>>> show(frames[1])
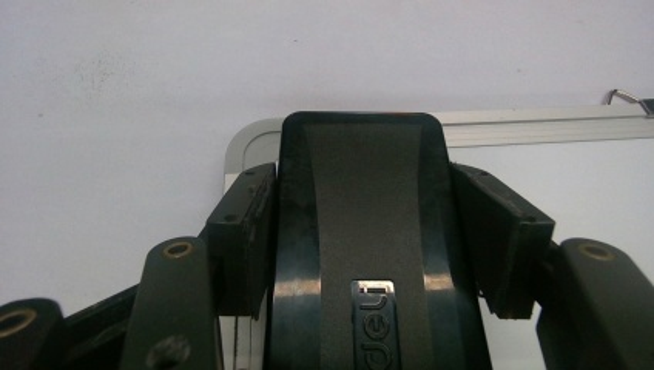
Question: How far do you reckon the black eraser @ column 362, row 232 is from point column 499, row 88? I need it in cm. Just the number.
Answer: 12.6

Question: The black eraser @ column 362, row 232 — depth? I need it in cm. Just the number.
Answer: 8.4

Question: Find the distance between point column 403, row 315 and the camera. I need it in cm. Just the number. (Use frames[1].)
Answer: 7.3

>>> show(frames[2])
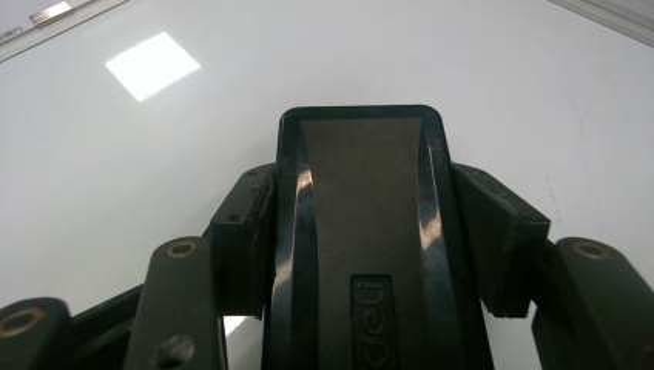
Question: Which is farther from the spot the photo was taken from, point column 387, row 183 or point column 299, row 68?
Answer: point column 299, row 68

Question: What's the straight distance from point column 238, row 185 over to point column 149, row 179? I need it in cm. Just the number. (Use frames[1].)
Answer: 6.8

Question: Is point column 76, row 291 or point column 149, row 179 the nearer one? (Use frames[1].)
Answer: point column 76, row 291

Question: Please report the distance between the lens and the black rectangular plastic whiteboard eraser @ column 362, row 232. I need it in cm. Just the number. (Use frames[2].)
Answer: 8.3

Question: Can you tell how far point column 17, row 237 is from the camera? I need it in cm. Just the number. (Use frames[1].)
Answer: 12.1

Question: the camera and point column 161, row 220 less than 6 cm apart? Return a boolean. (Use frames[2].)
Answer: False

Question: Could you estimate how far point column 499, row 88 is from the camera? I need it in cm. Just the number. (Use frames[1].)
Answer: 16.5

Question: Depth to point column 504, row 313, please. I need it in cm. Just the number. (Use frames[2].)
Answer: 7.4

